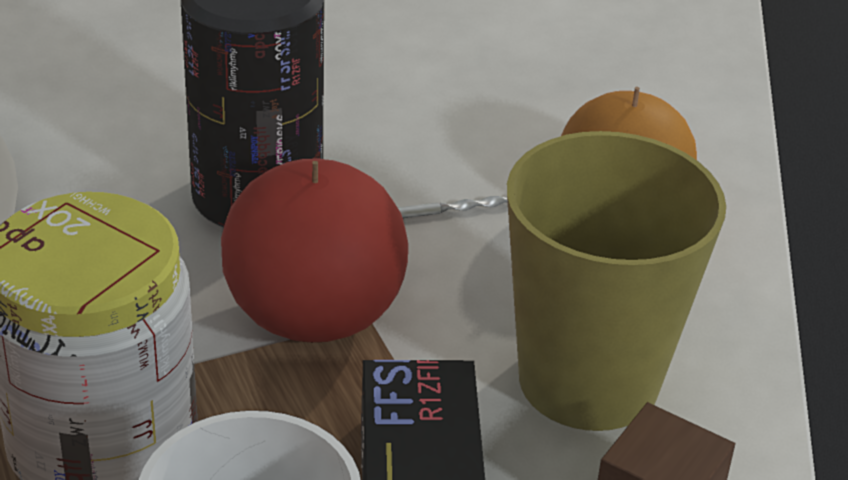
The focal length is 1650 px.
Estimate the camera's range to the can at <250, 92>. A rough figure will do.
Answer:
About 75 cm.
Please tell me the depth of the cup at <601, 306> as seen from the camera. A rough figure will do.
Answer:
It's 66 cm away.
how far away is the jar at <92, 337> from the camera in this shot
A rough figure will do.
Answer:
It's about 61 cm away.
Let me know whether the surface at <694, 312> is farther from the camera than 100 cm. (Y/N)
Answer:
N.
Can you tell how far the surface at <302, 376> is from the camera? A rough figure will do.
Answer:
That's 73 cm.
